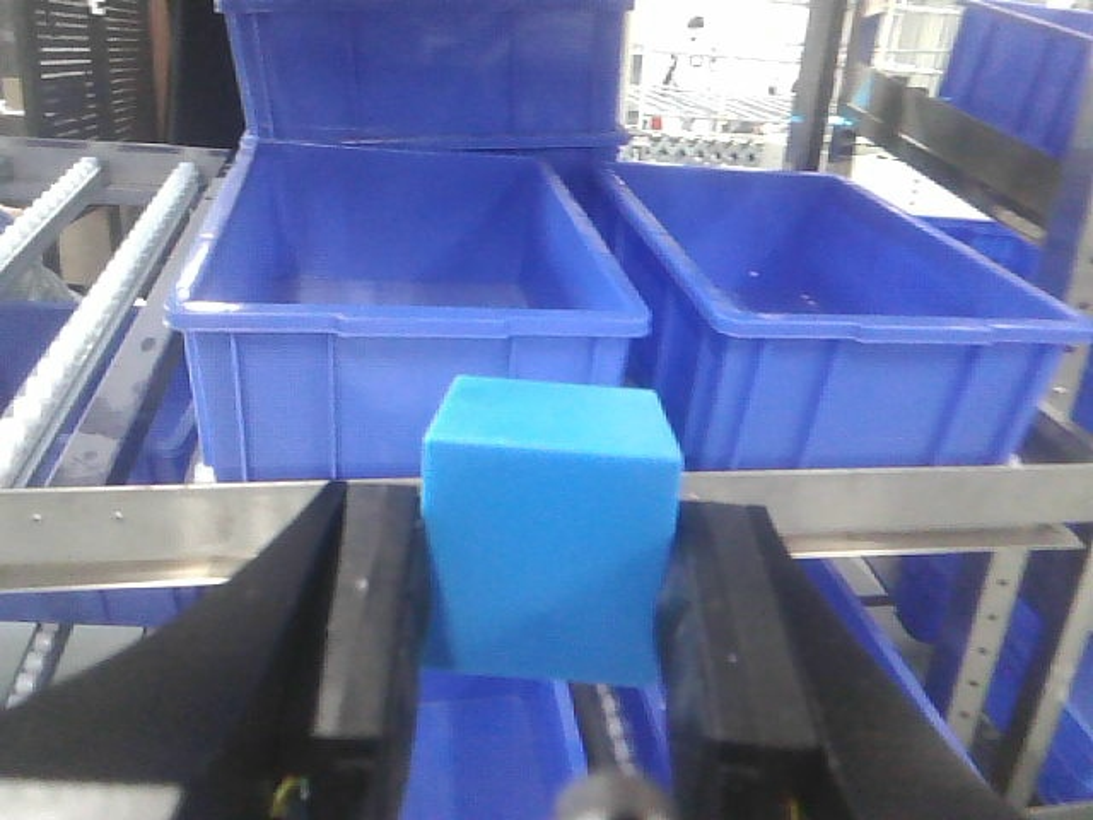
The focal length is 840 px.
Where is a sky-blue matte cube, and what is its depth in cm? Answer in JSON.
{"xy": [547, 496], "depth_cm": 10.5}
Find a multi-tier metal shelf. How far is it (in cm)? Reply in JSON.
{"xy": [156, 515], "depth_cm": 63.5}
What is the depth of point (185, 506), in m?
0.638
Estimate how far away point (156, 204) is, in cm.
121.5
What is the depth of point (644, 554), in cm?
10.9
